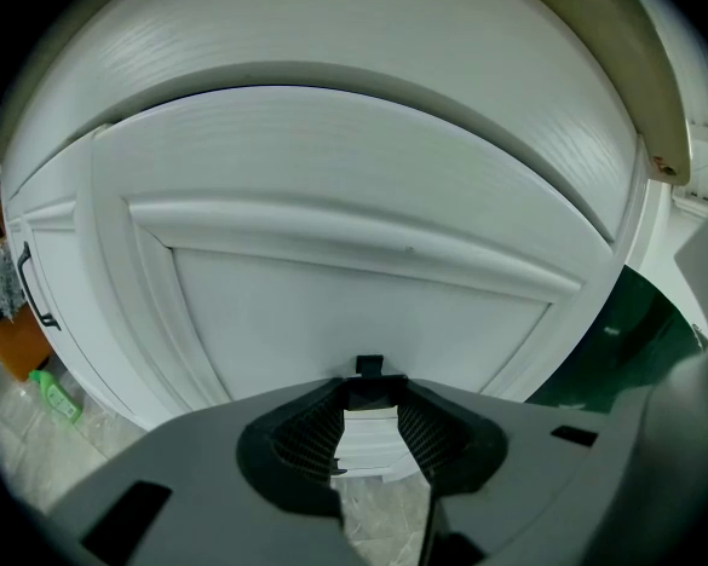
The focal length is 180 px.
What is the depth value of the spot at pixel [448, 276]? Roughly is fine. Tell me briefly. It's roughly 0.08 m from the lens.
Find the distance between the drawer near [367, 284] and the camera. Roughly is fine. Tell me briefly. Roughly 0.09 m from the viewpoint.
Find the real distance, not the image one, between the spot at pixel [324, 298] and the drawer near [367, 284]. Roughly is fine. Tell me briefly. About 0.02 m apart.
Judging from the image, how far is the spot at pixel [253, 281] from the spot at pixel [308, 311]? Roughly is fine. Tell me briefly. Estimated: 0.03 m.
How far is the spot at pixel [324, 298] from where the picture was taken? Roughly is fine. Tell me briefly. It's about 0.09 m away.
